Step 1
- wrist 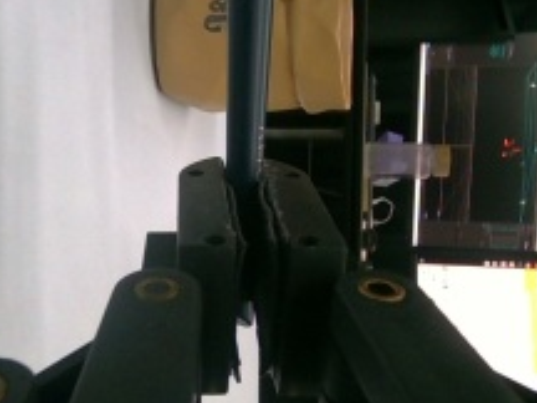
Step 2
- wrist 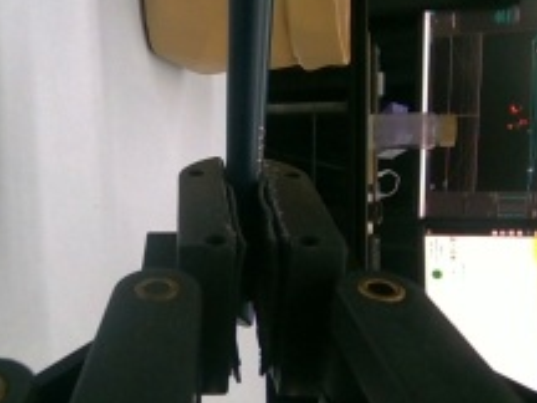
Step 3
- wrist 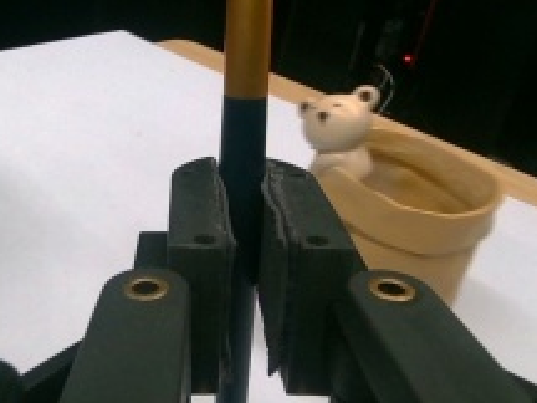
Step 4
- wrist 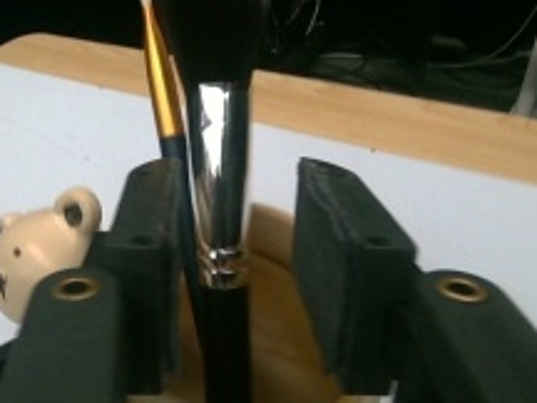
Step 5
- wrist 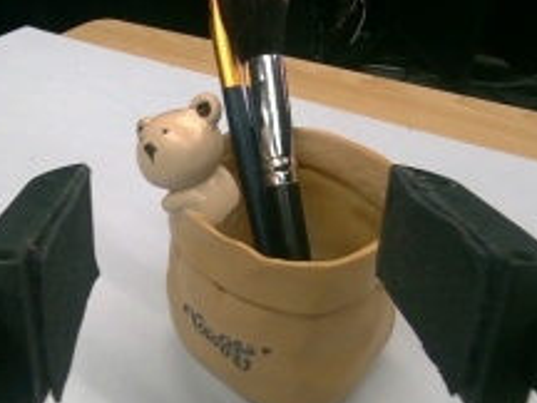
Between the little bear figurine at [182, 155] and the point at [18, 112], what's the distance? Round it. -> 1 foot
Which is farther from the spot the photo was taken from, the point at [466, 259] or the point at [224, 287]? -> The point at [224, 287]
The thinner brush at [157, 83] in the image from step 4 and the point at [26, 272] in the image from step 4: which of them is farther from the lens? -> The thinner brush at [157, 83] in the image from step 4
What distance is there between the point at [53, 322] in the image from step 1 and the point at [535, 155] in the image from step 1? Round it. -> 6 feet
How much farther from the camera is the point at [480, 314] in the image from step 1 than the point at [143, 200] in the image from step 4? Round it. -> 6 feet
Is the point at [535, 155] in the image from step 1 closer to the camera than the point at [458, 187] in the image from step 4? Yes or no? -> No
